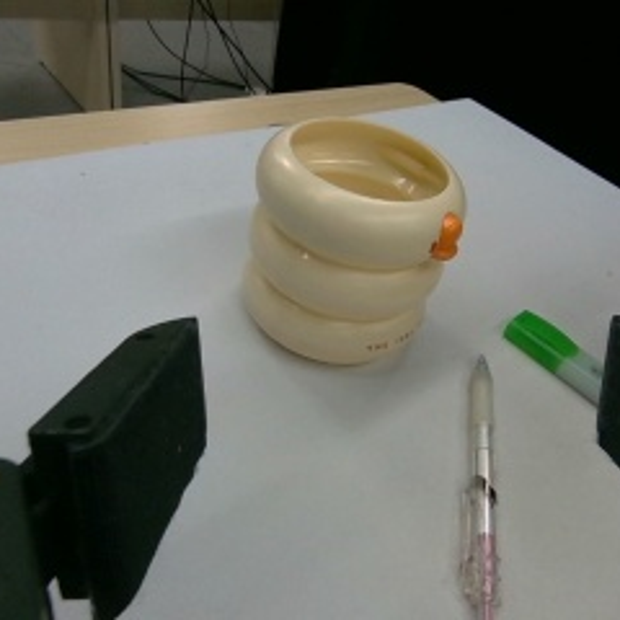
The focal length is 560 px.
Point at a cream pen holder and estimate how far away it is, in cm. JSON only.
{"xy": [357, 238], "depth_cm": 23.7}
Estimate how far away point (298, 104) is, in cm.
58.5
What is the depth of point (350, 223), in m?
0.234
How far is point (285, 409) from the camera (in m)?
0.268
